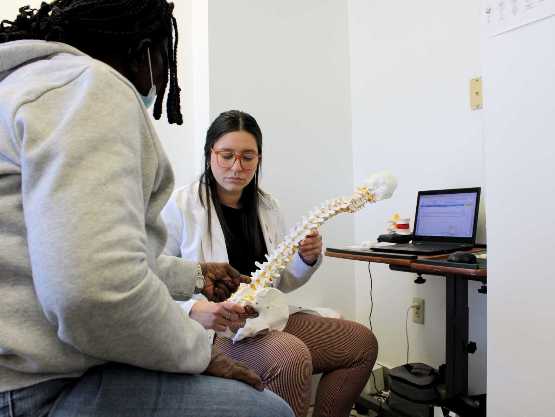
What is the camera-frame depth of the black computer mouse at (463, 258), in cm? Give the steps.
Edge pixels: (448, 257), (476, 259)
True size across the line of sight ≈ 9.1 cm
Size in the image = √((476 − 448)² + (259 − 257)²) = 28 px
Focal length ≈ 430 px
Distance = focal length × true size ÷ size in the image = 430 × 9.1 ÷ 28 = 139.8 cm
